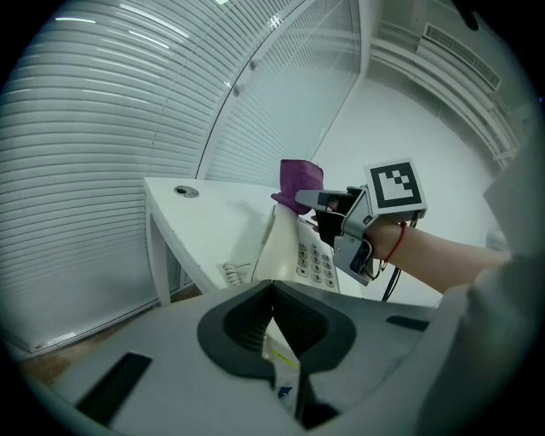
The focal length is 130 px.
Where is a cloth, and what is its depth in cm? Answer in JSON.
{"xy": [298, 178], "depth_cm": 23.2}
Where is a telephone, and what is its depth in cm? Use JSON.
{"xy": [285, 247], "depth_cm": 17.9}
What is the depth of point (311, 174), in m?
0.225
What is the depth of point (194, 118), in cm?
28.1
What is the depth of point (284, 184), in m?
0.250
